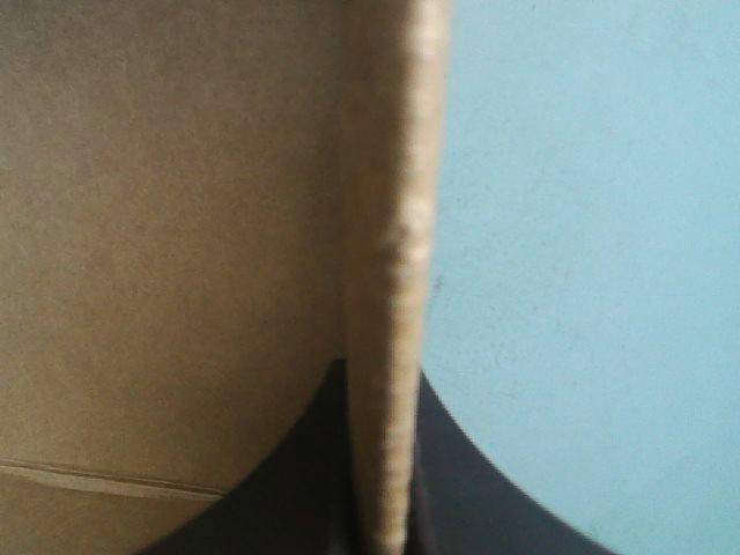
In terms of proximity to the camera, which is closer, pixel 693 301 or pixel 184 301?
pixel 184 301

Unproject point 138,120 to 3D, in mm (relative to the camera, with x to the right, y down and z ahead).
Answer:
(-61, -34, 152)

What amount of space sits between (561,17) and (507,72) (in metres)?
0.06

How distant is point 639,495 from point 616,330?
10.7cm

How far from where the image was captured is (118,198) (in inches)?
6.19

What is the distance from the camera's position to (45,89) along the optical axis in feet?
0.49

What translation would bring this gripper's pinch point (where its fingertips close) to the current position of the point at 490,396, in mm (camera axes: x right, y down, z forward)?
(78, 62, 250)

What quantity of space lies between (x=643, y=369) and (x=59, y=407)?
35.5 cm

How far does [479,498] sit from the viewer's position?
0.234 ft

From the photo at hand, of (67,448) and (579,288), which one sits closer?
(67,448)

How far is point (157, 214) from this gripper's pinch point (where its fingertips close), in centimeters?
8.1

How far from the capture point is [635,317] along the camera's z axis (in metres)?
0.40

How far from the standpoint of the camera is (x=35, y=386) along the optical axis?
17.4cm

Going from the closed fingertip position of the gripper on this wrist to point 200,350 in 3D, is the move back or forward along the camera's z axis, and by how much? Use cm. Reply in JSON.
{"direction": "forward", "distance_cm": 4.4}

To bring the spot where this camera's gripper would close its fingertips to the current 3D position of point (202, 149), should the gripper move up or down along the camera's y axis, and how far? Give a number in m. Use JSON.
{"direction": "up", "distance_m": 0.059}

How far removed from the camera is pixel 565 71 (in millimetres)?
418

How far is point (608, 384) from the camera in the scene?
38.5 cm

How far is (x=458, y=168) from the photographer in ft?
1.29

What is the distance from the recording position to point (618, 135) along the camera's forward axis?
41.6 cm

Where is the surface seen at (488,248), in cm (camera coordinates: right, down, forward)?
(8.2, -0.2, 38.9)

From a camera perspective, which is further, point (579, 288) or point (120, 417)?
point (579, 288)

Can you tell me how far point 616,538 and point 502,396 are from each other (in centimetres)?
11.5

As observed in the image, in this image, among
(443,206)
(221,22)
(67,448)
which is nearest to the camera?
(221,22)

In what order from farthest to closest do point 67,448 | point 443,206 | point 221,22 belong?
1. point 443,206
2. point 67,448
3. point 221,22

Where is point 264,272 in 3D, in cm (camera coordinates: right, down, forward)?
(-2.9, 0.6, 16.1)

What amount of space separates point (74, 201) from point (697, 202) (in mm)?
410
